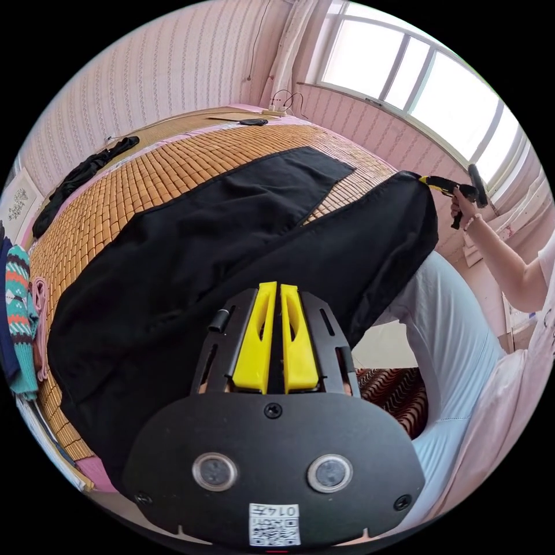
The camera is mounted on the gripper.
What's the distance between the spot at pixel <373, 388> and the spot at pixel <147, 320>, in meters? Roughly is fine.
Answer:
Around 0.60 meters
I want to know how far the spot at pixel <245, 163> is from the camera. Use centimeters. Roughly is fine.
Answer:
Around 44 centimeters
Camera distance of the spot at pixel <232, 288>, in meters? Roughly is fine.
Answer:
Around 0.22 meters
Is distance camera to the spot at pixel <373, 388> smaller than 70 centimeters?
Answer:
Yes
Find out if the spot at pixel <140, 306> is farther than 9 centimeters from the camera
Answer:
Yes
